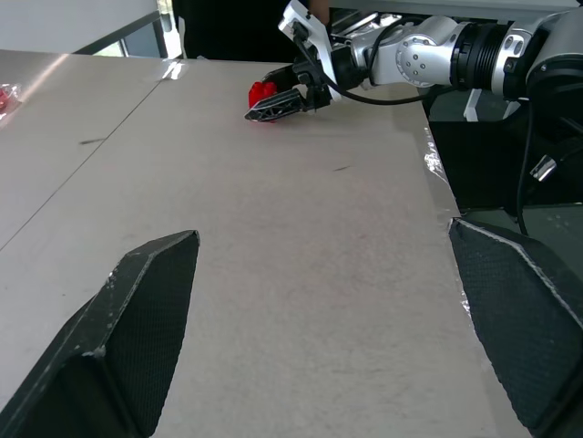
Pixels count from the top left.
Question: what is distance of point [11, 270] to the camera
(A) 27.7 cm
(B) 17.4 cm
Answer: A

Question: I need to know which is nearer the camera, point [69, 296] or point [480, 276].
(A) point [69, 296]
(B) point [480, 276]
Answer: B

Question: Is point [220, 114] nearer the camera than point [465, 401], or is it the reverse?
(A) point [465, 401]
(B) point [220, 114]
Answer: A

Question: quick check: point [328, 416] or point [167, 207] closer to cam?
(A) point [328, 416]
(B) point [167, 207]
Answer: A

